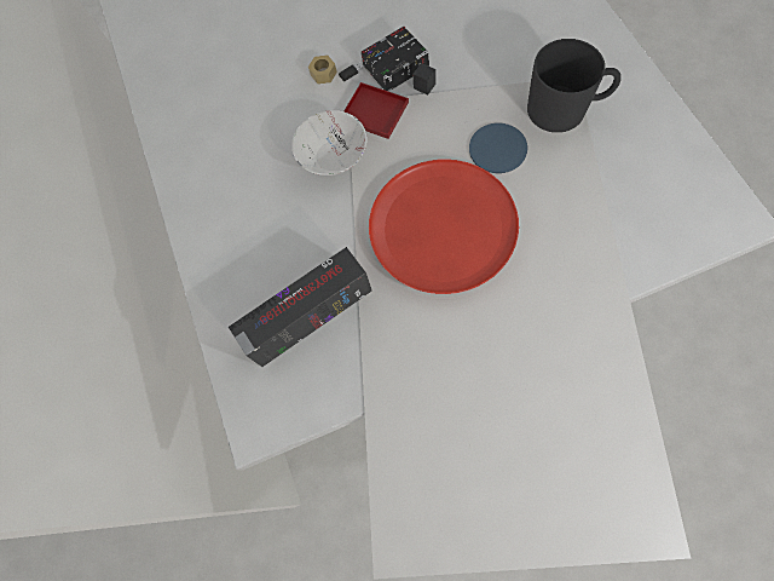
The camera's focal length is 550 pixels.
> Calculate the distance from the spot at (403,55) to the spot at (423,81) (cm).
6.1 centimeters
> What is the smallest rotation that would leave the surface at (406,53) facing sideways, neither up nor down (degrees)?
90°
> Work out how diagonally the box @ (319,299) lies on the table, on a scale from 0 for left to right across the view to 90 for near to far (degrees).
35°
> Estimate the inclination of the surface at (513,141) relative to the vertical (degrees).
90°
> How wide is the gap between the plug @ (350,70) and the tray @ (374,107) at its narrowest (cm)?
2.6 centimeters
